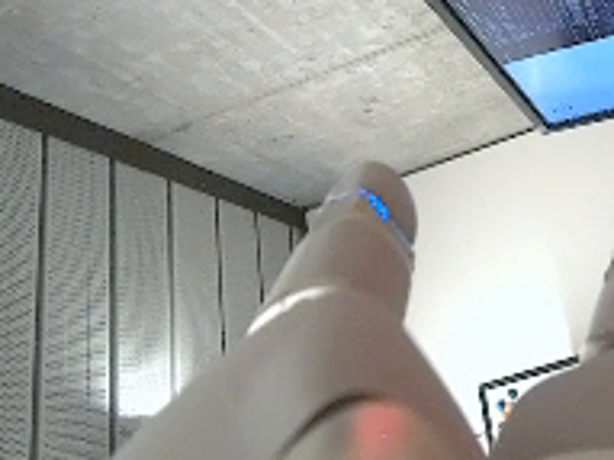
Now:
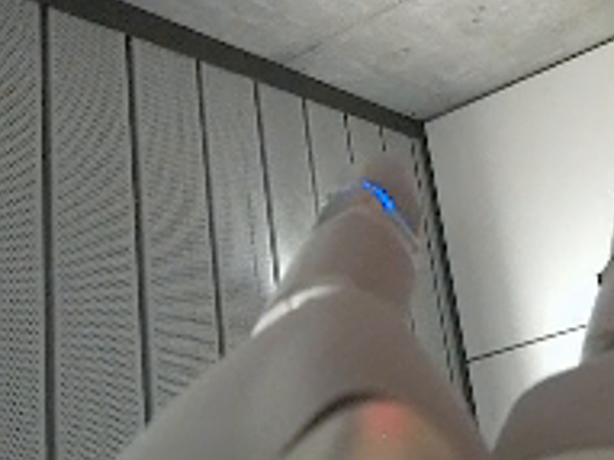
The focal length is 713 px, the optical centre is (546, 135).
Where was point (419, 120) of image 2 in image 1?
[300, 208]
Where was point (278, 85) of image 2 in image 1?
[139, 165]
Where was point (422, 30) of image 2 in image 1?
[308, 117]
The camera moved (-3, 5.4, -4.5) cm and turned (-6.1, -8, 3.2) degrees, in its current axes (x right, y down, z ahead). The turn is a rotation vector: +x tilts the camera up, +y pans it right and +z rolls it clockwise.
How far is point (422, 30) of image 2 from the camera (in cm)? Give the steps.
Match in image 1: (308, 117)
Lens distortion: small, but non-square pixels can throw off triangulation
Estimated depth: about 224.4 cm
